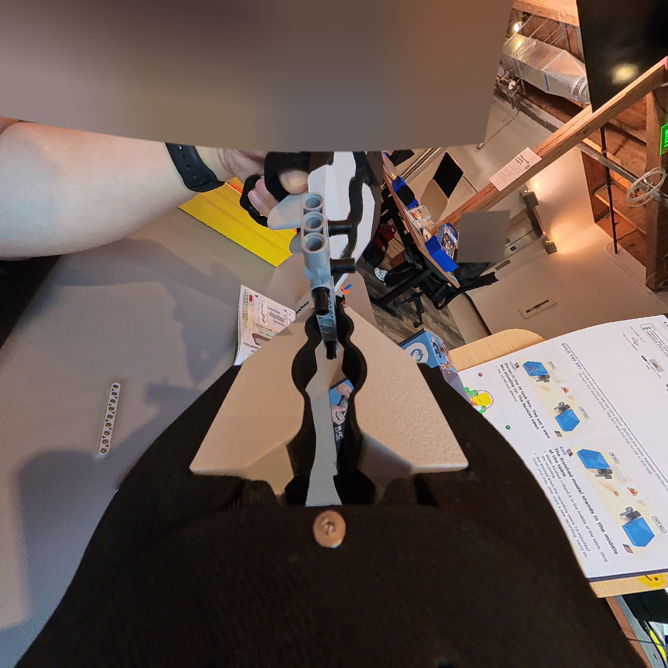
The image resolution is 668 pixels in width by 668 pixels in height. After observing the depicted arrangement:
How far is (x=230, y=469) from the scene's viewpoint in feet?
0.210

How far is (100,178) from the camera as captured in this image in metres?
0.234

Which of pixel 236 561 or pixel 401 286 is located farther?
pixel 401 286

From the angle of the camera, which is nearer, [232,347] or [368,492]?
[368,492]

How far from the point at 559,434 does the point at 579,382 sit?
0.083 metres

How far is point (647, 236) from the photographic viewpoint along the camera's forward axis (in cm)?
428.4

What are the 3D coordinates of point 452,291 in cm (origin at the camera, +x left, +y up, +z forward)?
(-127.8, 45.5, 301.4)

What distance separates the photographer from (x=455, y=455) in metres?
0.067

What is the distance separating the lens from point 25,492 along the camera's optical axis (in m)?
0.221

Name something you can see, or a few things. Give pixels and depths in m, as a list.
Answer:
- grey table [151, 325]: 0.362 m
- loose long beam [108, 419]: 0.277 m
- grey studless beam assembly [318, 253]: 0.078 m
- printed page [578, 434]: 0.386 m

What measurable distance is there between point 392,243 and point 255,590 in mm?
4951

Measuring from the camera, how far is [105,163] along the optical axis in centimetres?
23.2

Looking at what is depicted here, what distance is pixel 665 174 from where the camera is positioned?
3.194 metres

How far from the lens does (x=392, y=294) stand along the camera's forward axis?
273.1cm

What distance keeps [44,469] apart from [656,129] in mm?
4974

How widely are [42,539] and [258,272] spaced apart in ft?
1.523

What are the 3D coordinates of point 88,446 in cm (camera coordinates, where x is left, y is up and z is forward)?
(22.8, -10.4, 26.0)

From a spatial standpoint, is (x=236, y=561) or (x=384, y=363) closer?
(x=236, y=561)
